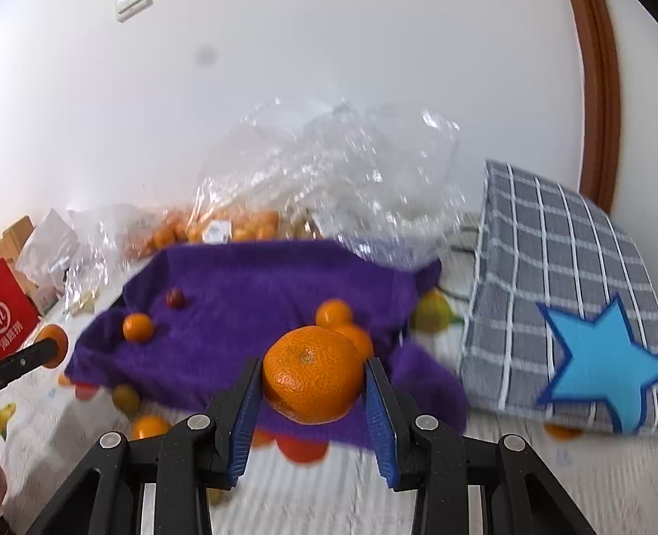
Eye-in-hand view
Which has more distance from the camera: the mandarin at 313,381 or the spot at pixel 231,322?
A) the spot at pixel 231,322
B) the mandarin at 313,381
A
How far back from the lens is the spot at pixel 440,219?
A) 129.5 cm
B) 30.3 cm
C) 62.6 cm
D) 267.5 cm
B
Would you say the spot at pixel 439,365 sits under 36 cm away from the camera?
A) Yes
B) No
A
